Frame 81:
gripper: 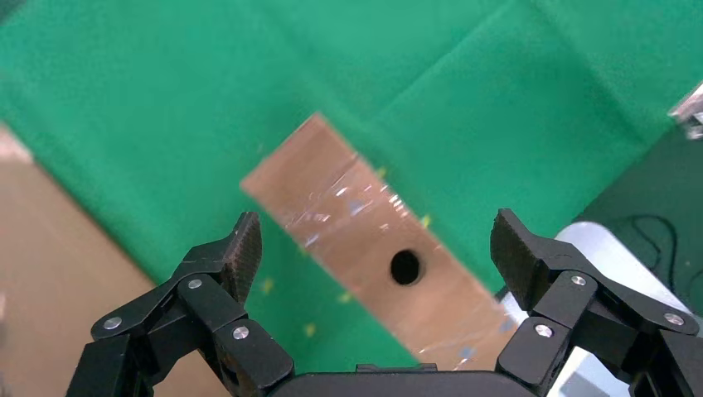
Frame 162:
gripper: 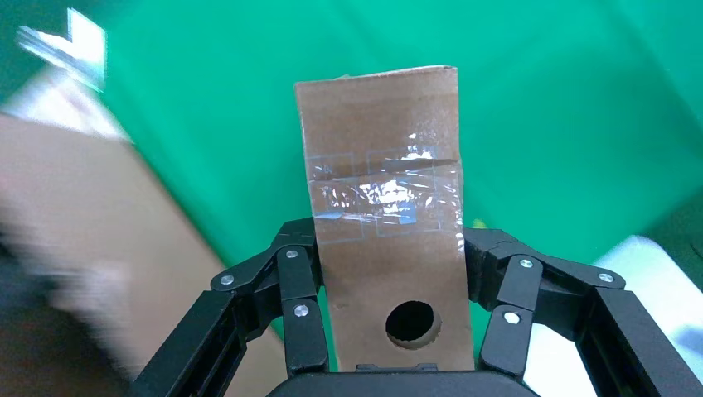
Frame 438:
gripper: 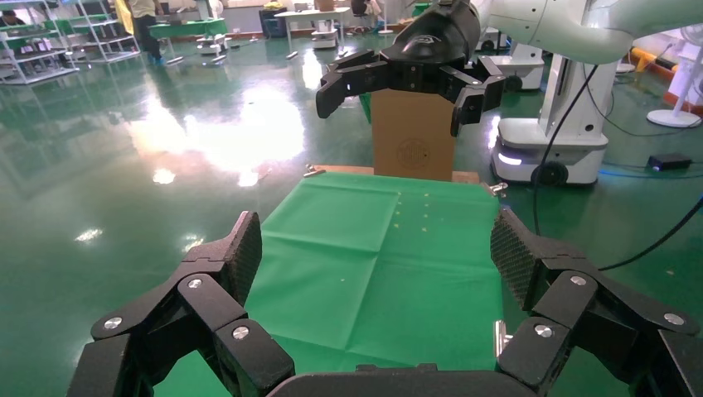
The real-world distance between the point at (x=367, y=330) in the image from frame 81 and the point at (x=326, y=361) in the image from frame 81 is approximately six centimetres.
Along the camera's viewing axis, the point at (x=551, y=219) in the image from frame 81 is forty-six centimetres out.
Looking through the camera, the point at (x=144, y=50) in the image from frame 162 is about forty-one centimetres away.
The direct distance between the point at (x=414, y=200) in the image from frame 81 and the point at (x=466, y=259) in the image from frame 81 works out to ten centimetres.
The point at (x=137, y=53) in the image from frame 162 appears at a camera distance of forty-one centimetres.
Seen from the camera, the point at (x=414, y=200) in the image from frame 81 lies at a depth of forty-three centimetres.
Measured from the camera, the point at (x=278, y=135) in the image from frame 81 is forty centimetres away.
